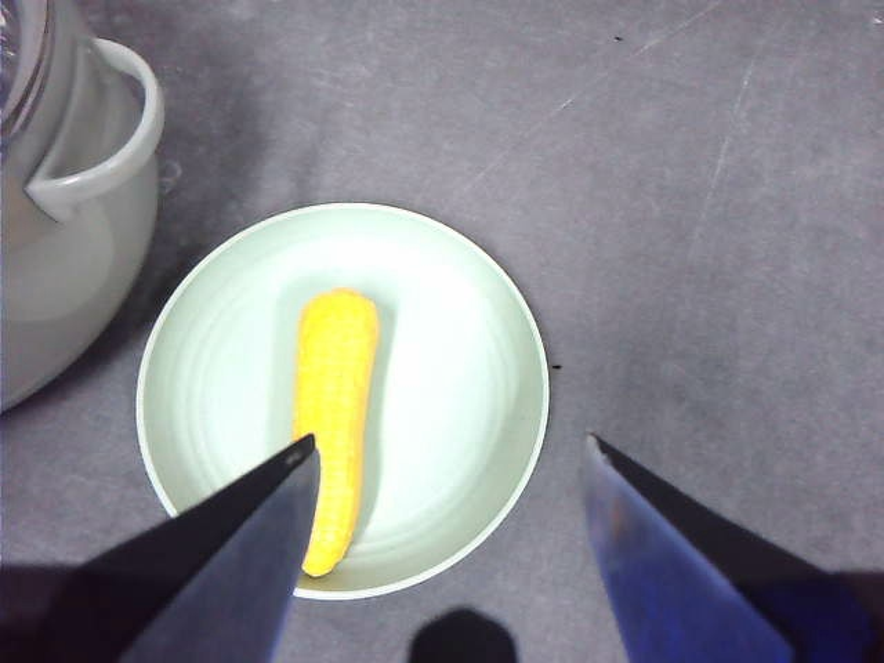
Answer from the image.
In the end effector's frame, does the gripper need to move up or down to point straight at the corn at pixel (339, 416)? down
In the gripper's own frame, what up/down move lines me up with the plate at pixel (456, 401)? down by 8.4 cm
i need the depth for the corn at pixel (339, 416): 29.0 cm
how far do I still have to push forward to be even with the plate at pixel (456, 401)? 18.2 cm
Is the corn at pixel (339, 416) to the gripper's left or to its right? left
